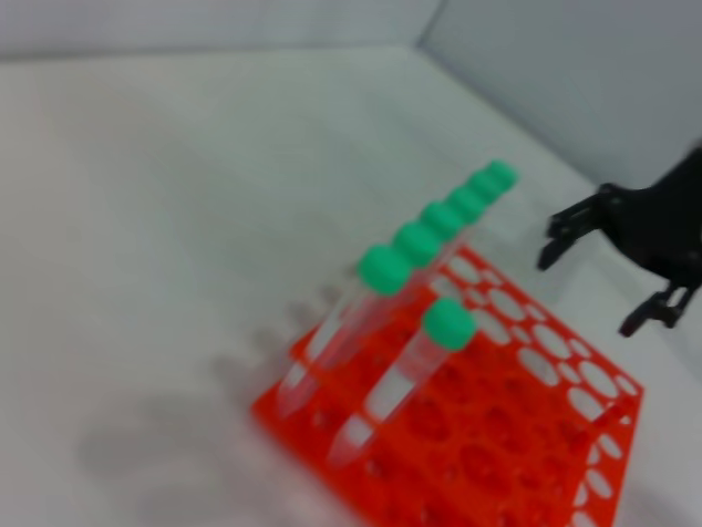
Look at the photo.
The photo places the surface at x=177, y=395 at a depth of 328 mm.
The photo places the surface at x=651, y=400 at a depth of 557 mm.
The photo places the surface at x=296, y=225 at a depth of 483 mm.
